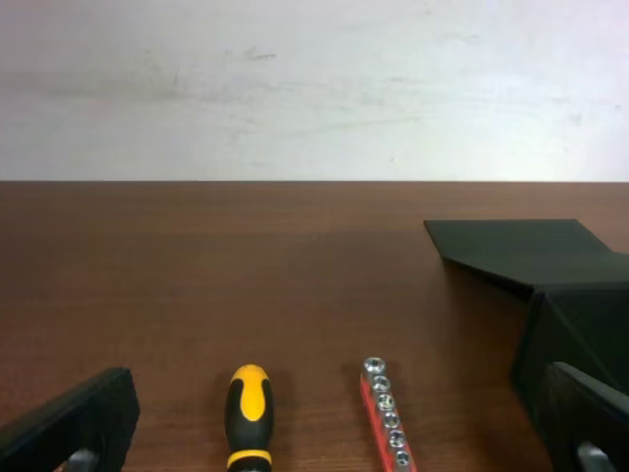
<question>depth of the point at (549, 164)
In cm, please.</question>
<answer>62.6 cm</answer>
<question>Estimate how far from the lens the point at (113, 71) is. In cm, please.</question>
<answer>53.5 cm</answer>
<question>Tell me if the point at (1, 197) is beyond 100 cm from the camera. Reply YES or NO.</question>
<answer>NO</answer>
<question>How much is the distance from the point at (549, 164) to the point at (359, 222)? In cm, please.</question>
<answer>33.5 cm</answer>
